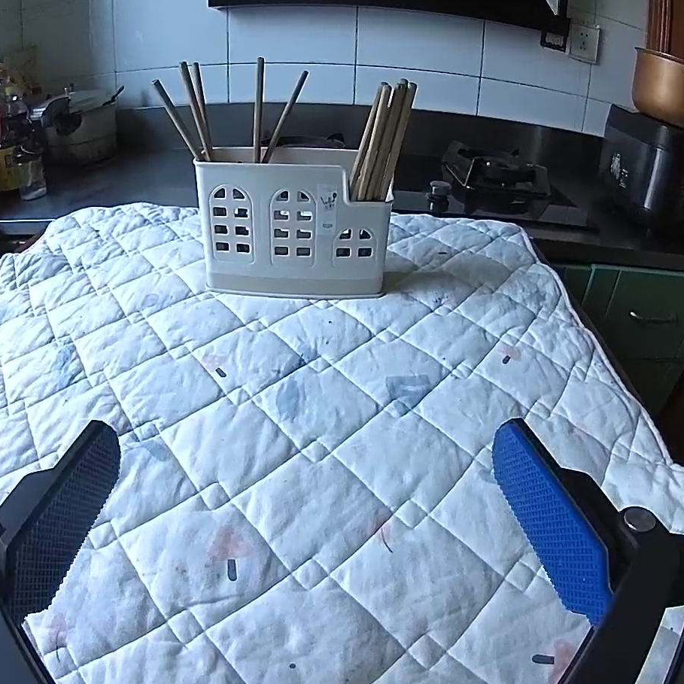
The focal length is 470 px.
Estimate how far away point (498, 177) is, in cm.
88.4
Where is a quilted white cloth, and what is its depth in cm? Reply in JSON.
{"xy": [305, 568], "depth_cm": 23.2}
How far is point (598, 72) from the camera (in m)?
0.981
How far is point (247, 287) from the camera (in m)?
0.489
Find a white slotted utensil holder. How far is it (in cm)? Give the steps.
Location: (285, 229)
Edge pixels: (201, 221), (388, 223)
Span in pixels = sqrt((388 - 201)**2 + (223 - 221)**2) = 187 px
Actual span ~ 18.6 cm
Distance = focal length * actual span / span in pixels = 470 * 18.6 / 187 = 46.7 cm
